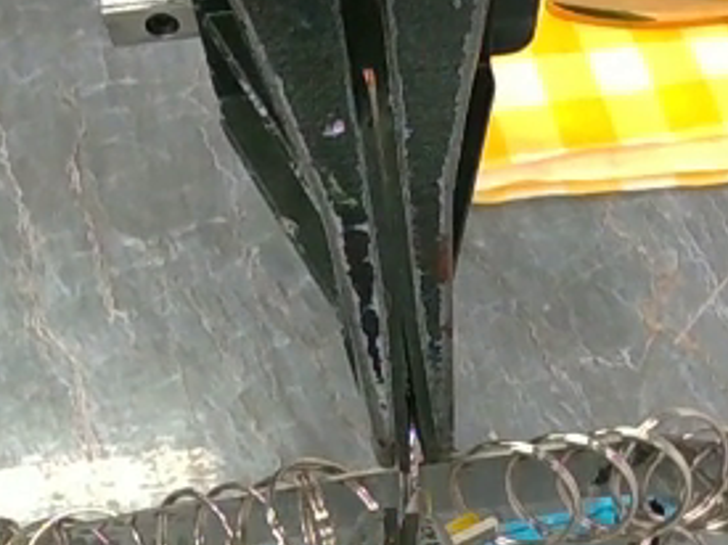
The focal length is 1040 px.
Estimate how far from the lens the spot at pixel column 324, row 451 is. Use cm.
Looks like 39.9 centimetres.
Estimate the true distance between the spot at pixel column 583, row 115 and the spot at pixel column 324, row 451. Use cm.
They're about 19.6 centimetres apart.
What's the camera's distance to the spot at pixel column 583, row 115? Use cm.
47.5 centimetres, roughly.
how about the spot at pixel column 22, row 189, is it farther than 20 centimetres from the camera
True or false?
True
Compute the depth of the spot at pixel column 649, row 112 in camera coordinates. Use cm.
The depth is 48.0 centimetres.
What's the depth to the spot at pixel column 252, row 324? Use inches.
Around 16.5 inches.
